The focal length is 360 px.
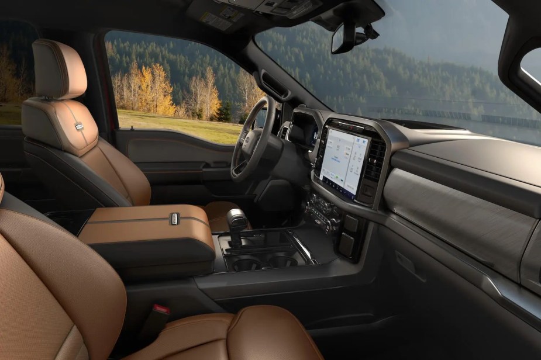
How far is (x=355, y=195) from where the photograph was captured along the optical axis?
4.90ft

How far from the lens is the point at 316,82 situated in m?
2.73

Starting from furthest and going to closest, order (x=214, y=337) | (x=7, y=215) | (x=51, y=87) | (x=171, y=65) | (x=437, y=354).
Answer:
(x=171, y=65) > (x=51, y=87) > (x=437, y=354) > (x=214, y=337) > (x=7, y=215)

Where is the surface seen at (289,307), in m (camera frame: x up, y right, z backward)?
(-0.51, 0.07, -1.45)

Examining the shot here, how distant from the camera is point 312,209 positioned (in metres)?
1.97

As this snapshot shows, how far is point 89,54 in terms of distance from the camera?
2471 mm

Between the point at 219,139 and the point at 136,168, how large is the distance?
93 cm

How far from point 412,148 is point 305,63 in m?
1.84

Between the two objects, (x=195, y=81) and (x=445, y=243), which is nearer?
(x=445, y=243)

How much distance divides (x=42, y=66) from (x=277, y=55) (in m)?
1.54

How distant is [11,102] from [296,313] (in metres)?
2.69

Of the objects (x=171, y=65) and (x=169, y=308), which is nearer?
(x=169, y=308)

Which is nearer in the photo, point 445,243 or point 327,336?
point 445,243

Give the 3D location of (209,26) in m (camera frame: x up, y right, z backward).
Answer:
(1.12, -0.45, -2.64)

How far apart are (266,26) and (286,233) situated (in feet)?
4.67

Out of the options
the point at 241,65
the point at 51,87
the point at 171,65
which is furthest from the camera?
the point at 171,65

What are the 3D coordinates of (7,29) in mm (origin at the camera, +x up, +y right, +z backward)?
(1024, -1786, -2477)

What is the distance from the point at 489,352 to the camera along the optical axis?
3.37ft

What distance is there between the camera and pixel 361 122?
151cm

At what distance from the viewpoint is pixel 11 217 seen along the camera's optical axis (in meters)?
0.81

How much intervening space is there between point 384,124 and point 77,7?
209 cm

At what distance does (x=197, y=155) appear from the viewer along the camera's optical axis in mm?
2889

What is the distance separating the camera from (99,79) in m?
2.57
